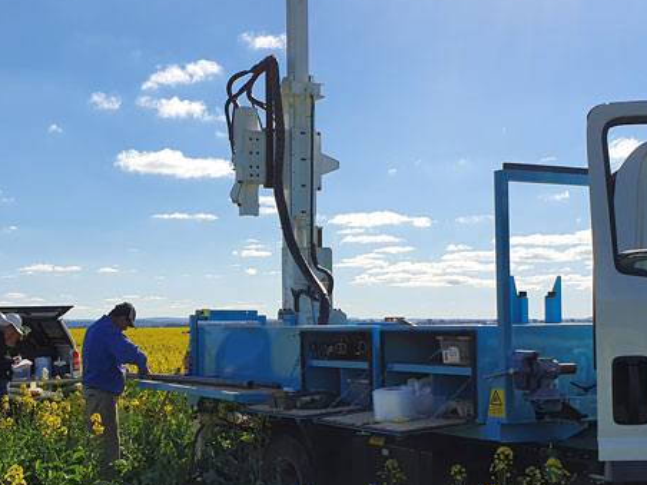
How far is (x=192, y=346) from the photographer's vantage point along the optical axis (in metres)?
8.94

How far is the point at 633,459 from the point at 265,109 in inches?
225

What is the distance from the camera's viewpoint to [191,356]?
358 inches

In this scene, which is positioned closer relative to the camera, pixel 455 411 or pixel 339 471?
pixel 455 411

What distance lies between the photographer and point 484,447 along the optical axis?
6.13 meters

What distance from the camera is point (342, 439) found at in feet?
23.1

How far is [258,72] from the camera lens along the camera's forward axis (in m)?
8.98

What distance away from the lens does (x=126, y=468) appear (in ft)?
26.0

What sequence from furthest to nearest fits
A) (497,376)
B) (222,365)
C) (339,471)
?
(222,365) → (339,471) → (497,376)

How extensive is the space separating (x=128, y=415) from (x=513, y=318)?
19.8 ft

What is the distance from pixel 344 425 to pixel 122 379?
331 centimetres

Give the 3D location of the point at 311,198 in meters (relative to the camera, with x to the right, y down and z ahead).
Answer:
(-0.15, -0.46, 8.99)

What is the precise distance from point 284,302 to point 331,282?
1.92ft

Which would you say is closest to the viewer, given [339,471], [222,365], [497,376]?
[497,376]

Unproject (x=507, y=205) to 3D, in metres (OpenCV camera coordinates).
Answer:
(1.20, -0.24, 5.81)

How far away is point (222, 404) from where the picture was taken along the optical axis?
826cm

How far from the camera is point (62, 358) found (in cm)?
1350

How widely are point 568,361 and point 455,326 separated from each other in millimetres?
896

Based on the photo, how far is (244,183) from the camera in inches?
352

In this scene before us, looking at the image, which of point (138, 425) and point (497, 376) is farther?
point (138, 425)

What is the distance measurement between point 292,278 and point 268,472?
2.33 meters

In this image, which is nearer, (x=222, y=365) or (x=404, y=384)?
(x=404, y=384)

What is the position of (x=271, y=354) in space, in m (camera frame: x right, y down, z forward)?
(-0.49, 1.04, 7.70)
